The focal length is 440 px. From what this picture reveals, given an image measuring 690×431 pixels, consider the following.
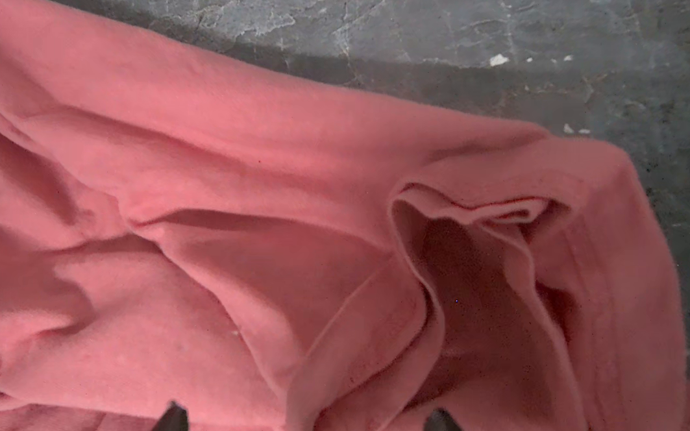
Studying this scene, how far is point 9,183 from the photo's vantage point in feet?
0.630

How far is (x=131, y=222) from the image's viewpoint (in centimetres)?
18.8

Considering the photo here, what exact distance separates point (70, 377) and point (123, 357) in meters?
0.023

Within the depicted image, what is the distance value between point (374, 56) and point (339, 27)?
22 millimetres

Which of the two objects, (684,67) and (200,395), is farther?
(684,67)

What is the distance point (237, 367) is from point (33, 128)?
0.140m

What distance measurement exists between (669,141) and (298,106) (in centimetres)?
13.9

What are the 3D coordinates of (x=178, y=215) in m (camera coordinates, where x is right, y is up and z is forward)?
(-0.072, 0.000, 0.183)

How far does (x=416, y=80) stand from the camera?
0.188m

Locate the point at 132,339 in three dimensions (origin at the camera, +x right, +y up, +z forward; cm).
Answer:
(-7.8, -4.2, 15.8)

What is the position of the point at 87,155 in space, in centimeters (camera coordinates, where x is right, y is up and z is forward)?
(-11.6, 2.5, 18.5)

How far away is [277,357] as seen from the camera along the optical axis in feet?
0.486

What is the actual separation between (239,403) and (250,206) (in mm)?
69

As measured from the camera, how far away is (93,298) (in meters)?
0.177

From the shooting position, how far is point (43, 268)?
0.617 ft

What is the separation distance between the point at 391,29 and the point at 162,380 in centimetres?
16.2

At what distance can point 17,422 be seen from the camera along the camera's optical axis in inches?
6.94

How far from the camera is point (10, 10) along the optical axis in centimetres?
19.1

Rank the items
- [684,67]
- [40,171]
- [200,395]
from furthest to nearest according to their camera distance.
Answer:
[40,171] > [684,67] > [200,395]

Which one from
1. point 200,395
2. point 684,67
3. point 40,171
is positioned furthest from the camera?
point 40,171

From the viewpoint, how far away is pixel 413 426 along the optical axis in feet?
0.473

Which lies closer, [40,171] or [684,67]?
[684,67]
